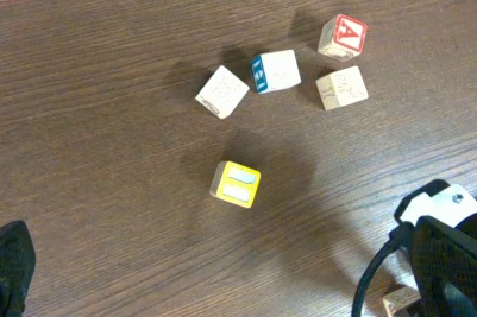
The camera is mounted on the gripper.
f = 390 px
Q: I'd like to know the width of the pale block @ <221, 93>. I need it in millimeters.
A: 30
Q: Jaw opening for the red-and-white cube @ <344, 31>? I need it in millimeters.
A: 38
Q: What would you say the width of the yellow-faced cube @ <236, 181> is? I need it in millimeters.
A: 34
